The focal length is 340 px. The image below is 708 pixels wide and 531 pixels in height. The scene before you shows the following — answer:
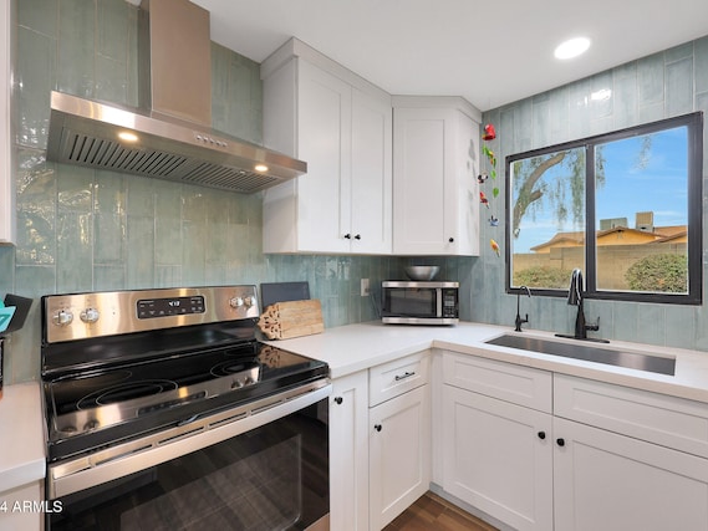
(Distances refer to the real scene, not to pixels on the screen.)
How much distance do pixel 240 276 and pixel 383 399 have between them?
924mm

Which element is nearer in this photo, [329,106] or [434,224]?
[329,106]

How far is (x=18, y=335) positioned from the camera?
4.05 ft

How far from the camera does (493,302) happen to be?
90.3 inches

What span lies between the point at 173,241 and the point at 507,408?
5.53 feet

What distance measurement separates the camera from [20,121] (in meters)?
1.24

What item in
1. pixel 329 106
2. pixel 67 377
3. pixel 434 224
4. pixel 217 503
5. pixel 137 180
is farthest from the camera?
pixel 434 224

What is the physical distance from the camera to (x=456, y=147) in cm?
214

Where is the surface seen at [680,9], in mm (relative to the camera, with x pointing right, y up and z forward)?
(1354, 1062, 1359)

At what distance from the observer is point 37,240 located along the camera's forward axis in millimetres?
1268

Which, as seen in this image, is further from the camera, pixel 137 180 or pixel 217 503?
pixel 137 180

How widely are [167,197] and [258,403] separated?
3.28ft

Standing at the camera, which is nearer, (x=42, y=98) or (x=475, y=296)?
(x=42, y=98)

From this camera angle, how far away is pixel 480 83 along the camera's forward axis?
1995 mm

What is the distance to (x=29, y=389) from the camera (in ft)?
3.88

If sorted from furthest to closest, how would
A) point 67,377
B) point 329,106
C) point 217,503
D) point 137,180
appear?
point 329,106
point 137,180
point 67,377
point 217,503

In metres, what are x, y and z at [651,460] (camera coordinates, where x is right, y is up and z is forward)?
(1.06, -0.69, 1.17)

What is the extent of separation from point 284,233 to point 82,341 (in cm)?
88

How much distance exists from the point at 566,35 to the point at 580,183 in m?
0.81

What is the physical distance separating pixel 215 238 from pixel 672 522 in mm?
2105

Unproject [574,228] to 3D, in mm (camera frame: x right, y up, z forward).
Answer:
(1329, 225, 2004)

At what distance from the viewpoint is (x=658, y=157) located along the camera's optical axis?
1.70 m

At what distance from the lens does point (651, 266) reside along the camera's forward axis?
171 cm
